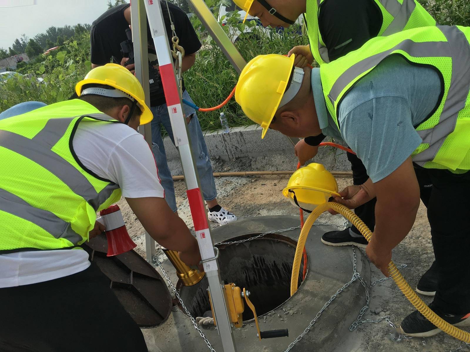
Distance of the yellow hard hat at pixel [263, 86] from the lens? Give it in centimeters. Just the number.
156
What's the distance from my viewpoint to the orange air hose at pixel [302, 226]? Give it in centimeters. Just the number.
225
